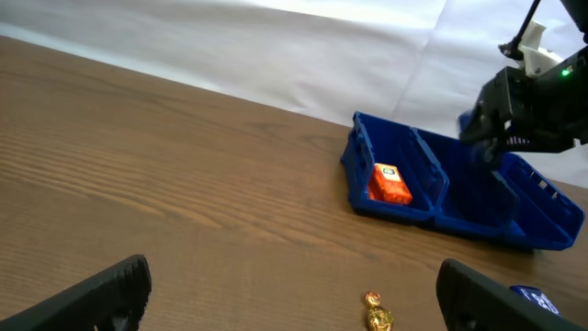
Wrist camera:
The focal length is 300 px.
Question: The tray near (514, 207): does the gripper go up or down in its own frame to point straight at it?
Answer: The gripper should go down.

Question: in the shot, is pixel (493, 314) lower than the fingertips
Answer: Yes.

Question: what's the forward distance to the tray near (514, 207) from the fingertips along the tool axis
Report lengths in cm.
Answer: I'd say 26.1 cm.

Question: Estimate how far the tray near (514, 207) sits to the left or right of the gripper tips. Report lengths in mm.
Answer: That's 273 mm right.

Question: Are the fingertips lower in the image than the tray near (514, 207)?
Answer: Yes.

